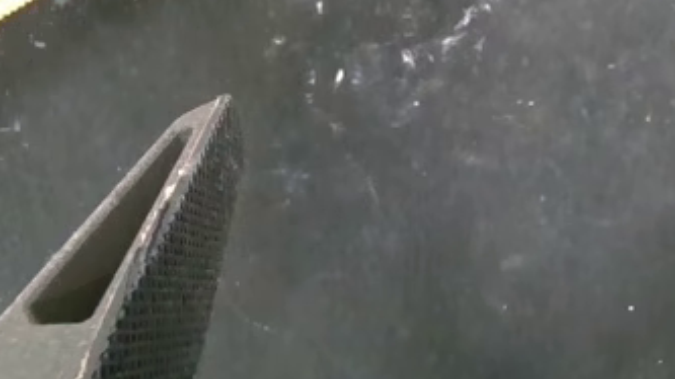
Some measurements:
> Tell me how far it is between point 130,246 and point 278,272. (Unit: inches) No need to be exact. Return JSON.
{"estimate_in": 7}
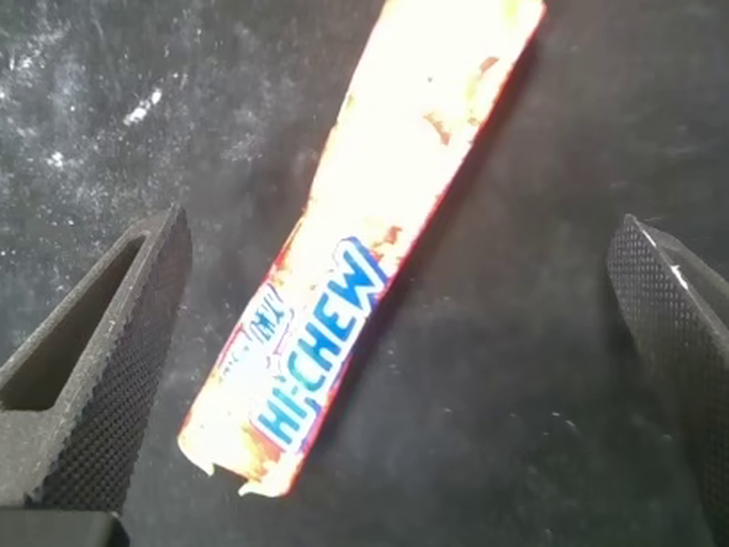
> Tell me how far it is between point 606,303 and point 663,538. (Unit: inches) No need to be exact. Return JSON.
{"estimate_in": 3}
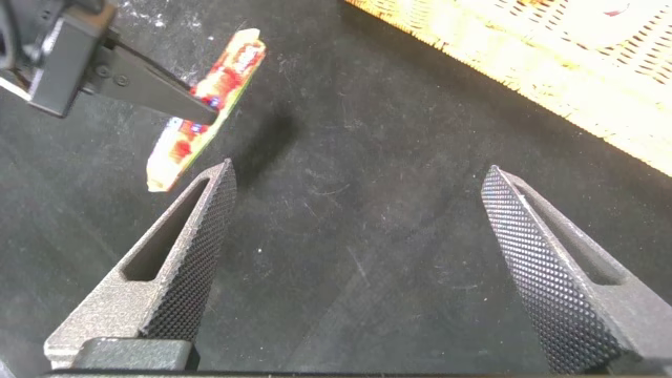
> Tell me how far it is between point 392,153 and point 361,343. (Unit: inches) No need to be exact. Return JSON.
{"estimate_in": 6}
